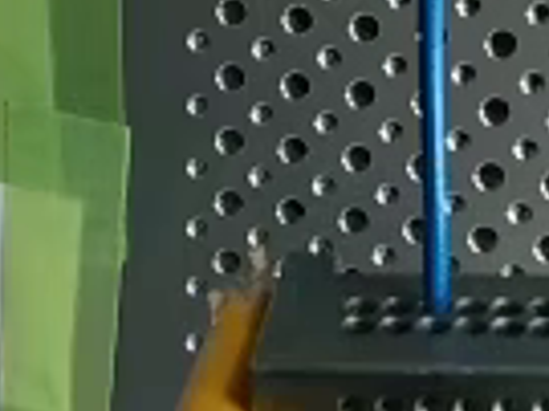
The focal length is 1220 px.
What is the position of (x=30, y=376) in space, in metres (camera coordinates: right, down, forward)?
(-0.080, 0.057, 0.429)

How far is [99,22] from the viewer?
0.375 meters

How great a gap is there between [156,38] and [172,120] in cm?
2.5

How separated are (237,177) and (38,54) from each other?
0.070 meters

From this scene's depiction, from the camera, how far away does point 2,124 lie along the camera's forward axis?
15.64 inches

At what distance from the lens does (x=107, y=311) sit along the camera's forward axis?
0.410m

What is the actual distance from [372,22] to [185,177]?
0.077 m

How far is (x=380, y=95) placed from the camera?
35.5cm

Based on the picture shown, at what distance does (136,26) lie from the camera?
37.1 centimetres

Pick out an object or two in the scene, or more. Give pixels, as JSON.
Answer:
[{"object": "connector", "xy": [473, 343]}, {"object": "blue cable", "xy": [437, 6]}]

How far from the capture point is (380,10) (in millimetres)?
346

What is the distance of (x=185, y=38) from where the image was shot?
0.368 metres

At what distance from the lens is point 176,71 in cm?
37.3

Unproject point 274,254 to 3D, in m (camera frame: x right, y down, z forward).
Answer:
(0.000, 0.015, 0.385)

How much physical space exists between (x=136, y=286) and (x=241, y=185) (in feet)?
0.172
